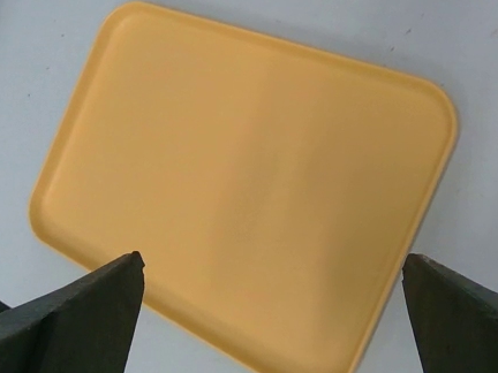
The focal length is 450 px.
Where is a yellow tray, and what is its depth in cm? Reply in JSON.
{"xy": [266, 168], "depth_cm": 33.2}
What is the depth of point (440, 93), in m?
0.29
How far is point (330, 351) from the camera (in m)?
0.30
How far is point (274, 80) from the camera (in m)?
0.34
